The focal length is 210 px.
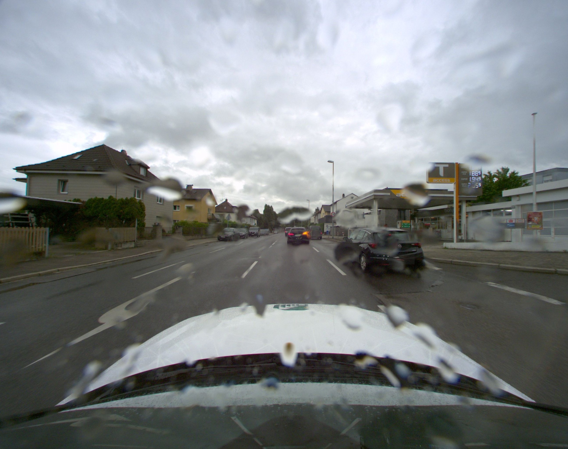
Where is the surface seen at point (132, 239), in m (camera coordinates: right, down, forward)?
(-10.09, 1.05, 13.82)

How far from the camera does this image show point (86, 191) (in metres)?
19.6

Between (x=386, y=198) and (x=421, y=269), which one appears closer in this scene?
(x=421, y=269)

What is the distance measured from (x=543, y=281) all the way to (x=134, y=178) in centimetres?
2746

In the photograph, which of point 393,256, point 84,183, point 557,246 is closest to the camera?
point 393,256

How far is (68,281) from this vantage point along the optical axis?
233 inches

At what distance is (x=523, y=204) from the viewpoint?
56.3 feet

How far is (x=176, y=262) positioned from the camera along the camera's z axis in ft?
29.8

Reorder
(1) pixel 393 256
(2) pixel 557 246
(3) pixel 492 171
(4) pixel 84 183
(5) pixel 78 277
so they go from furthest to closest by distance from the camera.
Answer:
1. (3) pixel 492 171
2. (4) pixel 84 183
3. (2) pixel 557 246
4. (5) pixel 78 277
5. (1) pixel 393 256

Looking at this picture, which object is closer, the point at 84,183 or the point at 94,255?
the point at 94,255

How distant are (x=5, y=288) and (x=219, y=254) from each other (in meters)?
6.91

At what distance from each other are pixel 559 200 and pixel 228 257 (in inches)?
894

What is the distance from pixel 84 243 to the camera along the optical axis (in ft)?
45.9

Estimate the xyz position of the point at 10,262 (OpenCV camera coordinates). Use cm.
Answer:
(-1009, 141, 772)

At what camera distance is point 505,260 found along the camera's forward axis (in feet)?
23.6

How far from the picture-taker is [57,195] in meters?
19.5

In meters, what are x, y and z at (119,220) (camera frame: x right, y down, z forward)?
(-11.40, -0.21, 14.36)

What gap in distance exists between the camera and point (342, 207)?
201 feet

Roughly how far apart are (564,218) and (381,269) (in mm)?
18650

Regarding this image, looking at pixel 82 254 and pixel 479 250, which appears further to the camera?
pixel 479 250

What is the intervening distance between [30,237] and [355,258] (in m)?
12.7

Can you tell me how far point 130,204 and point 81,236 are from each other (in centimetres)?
401

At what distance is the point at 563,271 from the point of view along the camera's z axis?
5712mm
